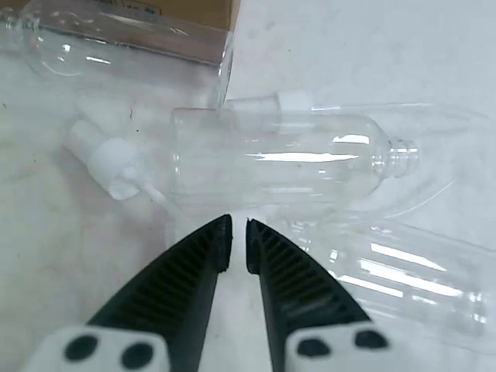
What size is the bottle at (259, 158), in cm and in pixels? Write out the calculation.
True size ~ 13.3 cm
Edges: (172, 156), (416, 162)
Size in the image = sqrt((416 - 172)**2 + (162 - 156)**2) = 244 px
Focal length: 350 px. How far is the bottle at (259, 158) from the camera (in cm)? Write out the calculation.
Distance from the camera = focal length * true size / size in the image = 350 * 13.3 / 244 = 19.1 cm
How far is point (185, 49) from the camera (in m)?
0.196
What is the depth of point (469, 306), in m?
0.170
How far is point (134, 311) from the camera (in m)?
0.087
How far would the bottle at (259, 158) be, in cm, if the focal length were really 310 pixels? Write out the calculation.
Distance from the camera = focal length * true size / size in the image = 310 * 13.3 / 244 = 16.9 cm
